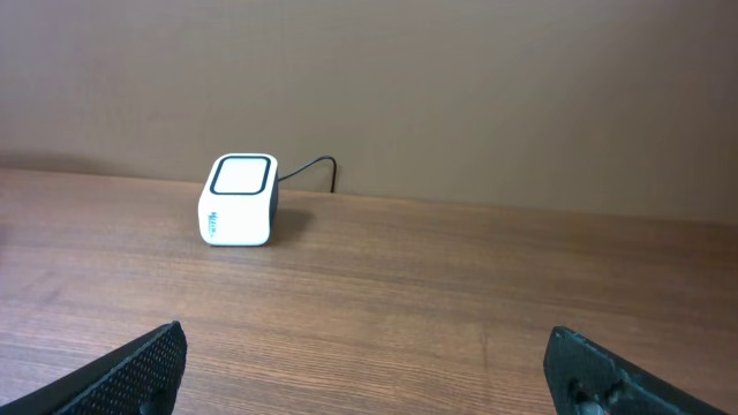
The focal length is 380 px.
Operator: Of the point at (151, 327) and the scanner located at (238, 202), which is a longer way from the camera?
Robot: scanner located at (238, 202)
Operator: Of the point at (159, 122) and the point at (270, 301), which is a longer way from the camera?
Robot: point at (159, 122)
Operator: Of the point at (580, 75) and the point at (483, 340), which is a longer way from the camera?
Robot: point at (580, 75)
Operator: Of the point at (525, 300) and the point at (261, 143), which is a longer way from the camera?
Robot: point at (261, 143)
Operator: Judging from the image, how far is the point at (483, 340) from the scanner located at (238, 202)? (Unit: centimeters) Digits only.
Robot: 32.4
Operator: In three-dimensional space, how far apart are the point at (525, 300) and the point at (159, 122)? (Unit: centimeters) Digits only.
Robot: 63.0
